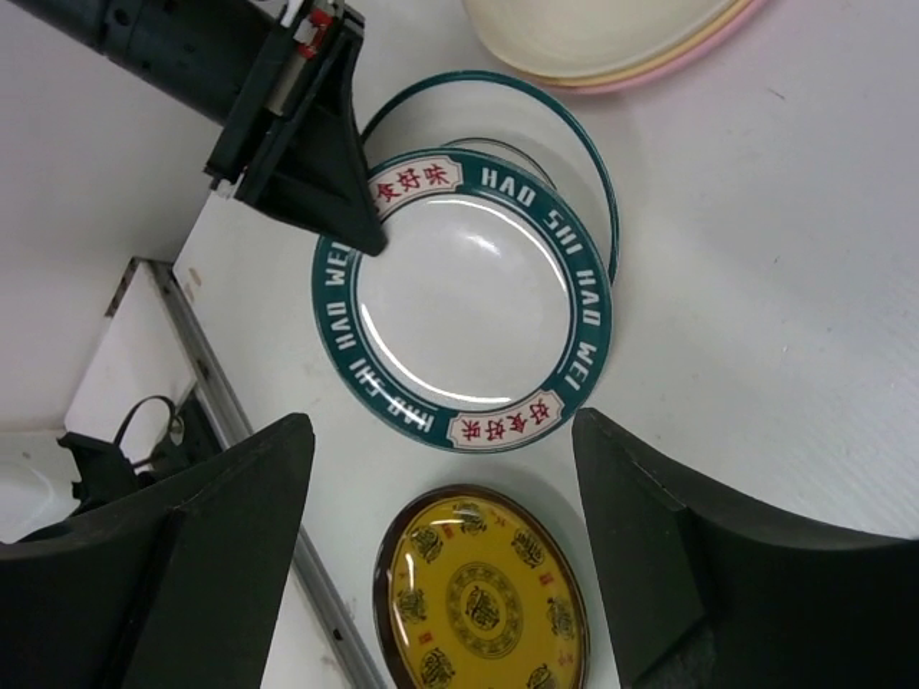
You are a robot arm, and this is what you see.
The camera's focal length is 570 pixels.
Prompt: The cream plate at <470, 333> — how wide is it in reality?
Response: It's about 5.6 inches across.

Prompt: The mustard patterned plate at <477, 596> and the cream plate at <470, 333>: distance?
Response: Best guess: 6.2 inches.

